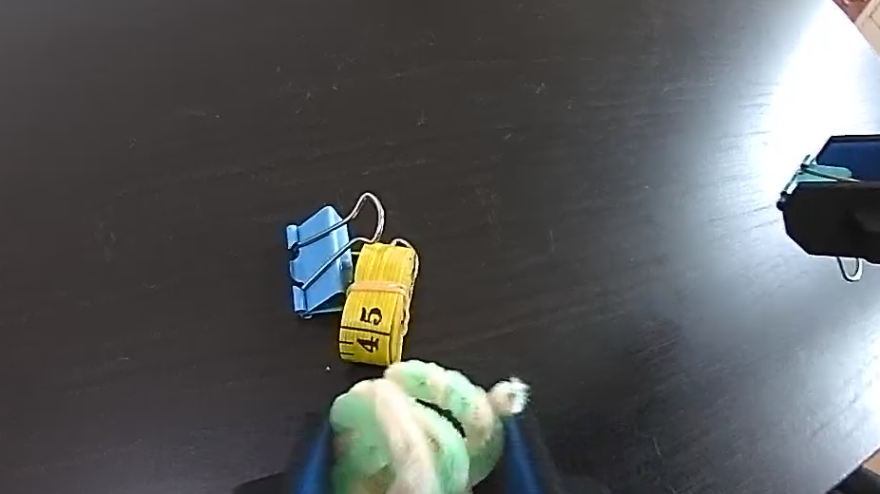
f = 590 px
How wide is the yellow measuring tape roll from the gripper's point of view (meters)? roughly 0.015 m
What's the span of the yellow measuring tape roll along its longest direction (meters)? roughly 0.028 m
